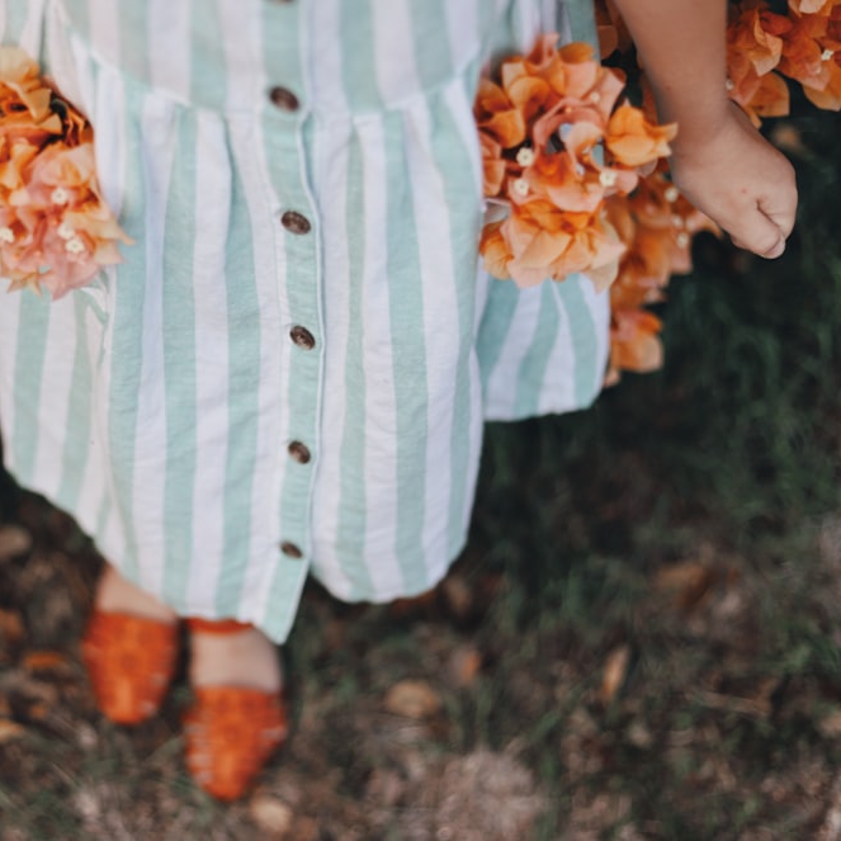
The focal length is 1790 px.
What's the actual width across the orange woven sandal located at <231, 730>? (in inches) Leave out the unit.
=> 2.7
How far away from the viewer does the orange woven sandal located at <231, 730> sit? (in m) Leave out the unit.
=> 1.208
